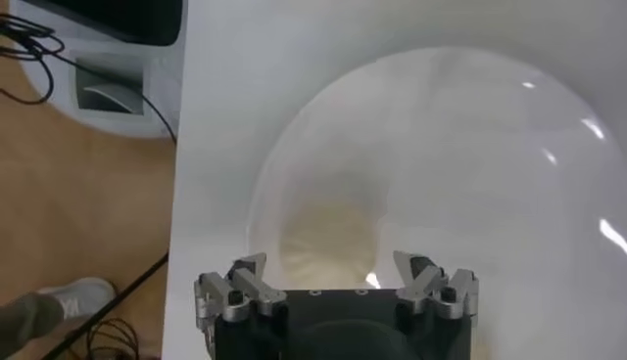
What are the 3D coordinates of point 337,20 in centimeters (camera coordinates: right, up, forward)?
(1.8, 14.1, 27.3)

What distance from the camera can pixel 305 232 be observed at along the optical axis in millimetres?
276

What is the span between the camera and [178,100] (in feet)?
2.55

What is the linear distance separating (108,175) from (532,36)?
115.4cm

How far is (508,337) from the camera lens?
0.28 metres

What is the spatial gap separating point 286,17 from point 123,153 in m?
0.96

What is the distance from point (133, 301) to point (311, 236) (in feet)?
3.29

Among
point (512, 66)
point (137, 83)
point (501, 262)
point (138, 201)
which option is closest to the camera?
point (512, 66)

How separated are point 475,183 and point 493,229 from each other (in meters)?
0.04

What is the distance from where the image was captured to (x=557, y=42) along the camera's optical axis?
26.9 centimetres

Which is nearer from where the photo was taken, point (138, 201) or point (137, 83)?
point (137, 83)

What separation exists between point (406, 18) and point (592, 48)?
0.519 ft

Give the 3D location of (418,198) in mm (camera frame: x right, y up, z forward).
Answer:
(88, -10, 276)

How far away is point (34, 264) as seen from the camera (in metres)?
1.06

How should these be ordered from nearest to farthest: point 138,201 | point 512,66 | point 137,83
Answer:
1. point 512,66
2. point 137,83
3. point 138,201

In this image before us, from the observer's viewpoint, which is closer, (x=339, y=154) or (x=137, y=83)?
(x=339, y=154)

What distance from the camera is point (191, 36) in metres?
0.28

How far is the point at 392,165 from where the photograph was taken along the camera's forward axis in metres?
0.27

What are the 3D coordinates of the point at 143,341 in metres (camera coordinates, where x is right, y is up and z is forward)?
(-0.558, -0.504, 1.034)

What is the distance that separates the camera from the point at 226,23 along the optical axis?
27.6cm

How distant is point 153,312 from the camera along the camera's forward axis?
102.8 cm

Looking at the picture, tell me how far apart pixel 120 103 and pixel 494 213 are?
2.745 feet
